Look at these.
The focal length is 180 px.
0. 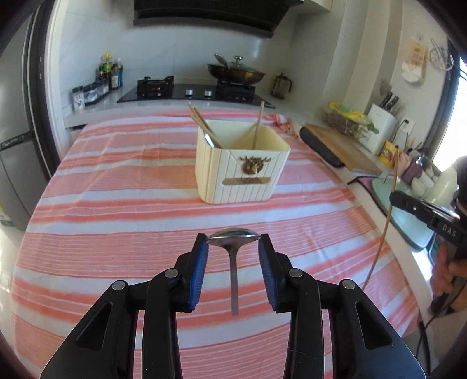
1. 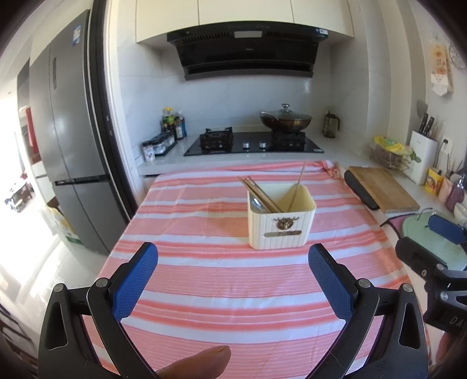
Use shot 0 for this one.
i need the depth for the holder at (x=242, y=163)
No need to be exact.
30 centimeters
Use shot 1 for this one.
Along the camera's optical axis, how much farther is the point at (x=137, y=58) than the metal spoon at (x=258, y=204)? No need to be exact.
24 centimeters
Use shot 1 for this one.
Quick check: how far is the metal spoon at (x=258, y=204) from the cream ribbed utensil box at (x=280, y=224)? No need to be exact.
9 centimeters
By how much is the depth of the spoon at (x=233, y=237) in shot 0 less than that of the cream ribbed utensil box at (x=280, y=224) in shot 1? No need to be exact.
27 centimeters
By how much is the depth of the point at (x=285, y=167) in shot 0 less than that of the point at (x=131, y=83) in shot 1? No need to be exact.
22 centimeters
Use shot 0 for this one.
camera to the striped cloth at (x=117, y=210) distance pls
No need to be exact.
29 centimeters
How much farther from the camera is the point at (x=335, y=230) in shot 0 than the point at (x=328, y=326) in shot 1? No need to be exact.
11 centimeters
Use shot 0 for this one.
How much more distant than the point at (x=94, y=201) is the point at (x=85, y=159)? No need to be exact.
9 centimeters
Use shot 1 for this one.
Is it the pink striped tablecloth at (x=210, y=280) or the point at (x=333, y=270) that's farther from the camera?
The pink striped tablecloth at (x=210, y=280)
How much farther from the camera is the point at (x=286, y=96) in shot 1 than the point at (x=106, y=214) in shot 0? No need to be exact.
86 centimeters
